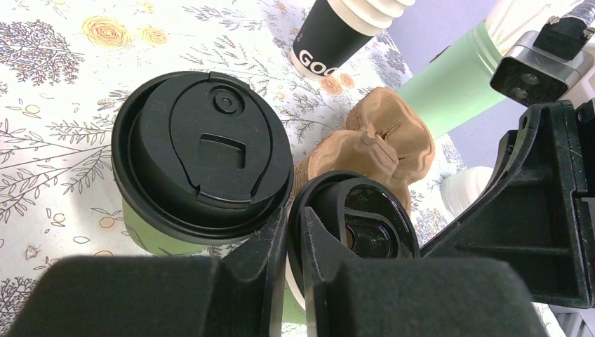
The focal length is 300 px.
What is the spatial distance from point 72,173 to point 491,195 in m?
0.264

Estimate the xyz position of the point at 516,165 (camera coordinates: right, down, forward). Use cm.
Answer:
(11.2, -0.3, 15.3)

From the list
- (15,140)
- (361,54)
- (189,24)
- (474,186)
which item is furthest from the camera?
(361,54)

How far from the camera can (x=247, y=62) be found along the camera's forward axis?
0.348 m

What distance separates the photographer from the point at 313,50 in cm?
36.5

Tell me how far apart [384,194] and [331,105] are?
0.795 feet

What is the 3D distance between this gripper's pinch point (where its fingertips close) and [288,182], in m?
0.014

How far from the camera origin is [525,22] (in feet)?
1.134

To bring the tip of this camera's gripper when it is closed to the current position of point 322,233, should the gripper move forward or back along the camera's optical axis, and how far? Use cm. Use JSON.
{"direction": "back", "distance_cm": 4.4}

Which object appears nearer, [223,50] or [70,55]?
[70,55]

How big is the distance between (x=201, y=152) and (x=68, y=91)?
17.6 centimetres

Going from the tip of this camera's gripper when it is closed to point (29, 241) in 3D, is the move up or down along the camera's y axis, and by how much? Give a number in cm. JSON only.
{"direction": "down", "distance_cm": 2.3}

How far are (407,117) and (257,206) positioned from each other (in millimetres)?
291

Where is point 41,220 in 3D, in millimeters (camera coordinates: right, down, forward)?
(-162, 30, 188)

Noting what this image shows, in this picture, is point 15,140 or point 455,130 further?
point 455,130

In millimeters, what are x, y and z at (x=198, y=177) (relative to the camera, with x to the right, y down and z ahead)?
(-40, 2, 120)

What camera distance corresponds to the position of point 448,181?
454mm

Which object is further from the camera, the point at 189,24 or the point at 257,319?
the point at 189,24

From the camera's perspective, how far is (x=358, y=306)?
3.6cm

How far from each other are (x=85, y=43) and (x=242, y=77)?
0.469ft

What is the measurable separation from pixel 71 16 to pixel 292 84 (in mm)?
223

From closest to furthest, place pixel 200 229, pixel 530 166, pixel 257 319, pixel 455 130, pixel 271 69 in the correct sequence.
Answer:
pixel 257 319 < pixel 200 229 < pixel 530 166 < pixel 271 69 < pixel 455 130

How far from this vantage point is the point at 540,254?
0.486 feet

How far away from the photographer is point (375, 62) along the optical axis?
1.696 feet

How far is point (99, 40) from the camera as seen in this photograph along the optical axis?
0.262m

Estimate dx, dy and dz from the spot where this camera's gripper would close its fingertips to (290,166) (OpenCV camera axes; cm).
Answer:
(-0.2, -2.1, 0.1)

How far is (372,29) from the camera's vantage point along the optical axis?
32.5 cm
